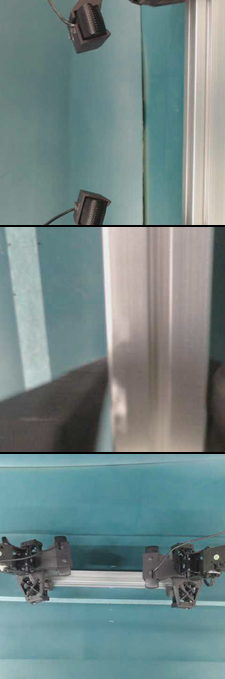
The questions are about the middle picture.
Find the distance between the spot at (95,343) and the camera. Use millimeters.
approximately 177 millimeters

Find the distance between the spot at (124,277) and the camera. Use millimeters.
approximately 121 millimeters

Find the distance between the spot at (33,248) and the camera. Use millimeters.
approximately 166 millimeters

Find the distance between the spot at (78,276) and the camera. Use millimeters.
approximately 169 millimeters

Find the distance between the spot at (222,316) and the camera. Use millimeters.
approximately 171 millimeters

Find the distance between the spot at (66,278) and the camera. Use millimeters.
approximately 169 millimeters

